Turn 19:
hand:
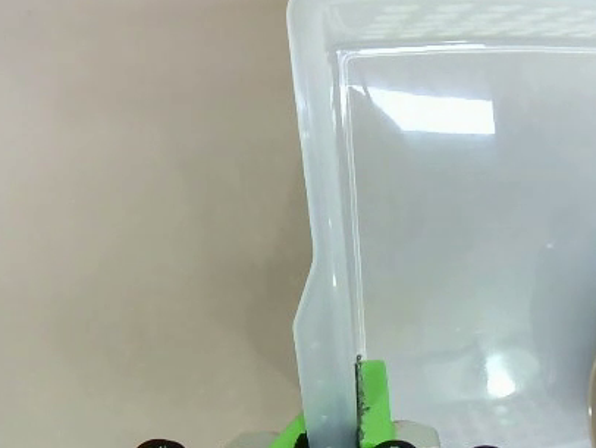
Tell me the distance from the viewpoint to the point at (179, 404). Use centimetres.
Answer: It's roughly 25.1 cm from the lens.
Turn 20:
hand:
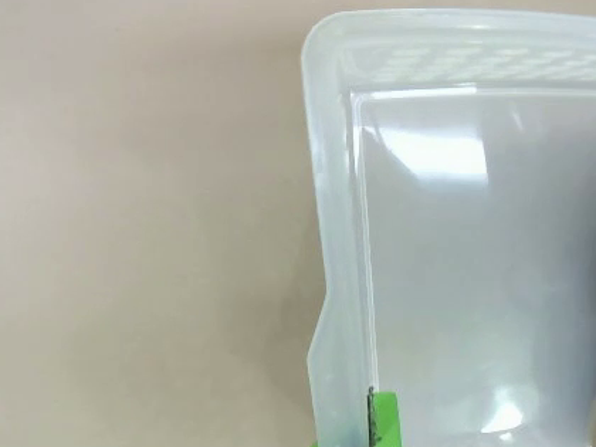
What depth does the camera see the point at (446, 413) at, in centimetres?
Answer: Somewhere near 21.4 cm.
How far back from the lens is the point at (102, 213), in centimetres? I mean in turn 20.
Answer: About 22.2 cm.
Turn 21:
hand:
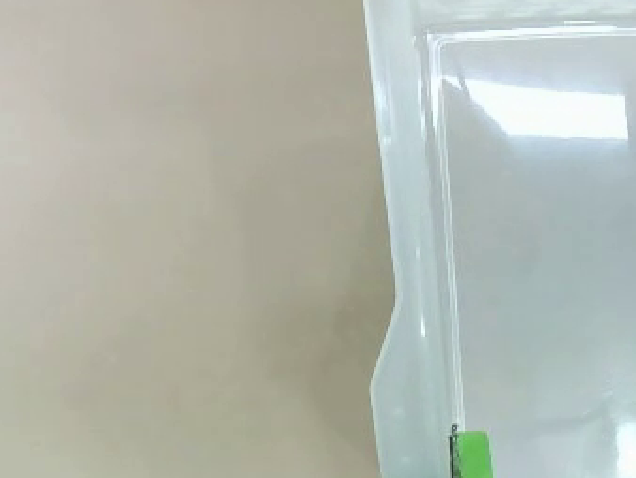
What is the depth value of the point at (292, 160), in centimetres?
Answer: I'd estimate 21.0 cm.
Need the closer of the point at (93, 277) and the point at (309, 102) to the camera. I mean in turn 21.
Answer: Closer: the point at (309, 102)
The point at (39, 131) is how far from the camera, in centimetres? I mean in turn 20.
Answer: It's 21.6 cm away.
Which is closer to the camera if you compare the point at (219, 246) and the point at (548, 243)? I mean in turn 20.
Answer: Going with the point at (548, 243).
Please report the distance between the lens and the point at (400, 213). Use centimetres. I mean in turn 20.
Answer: The point at (400, 213) sits about 19.3 cm away.
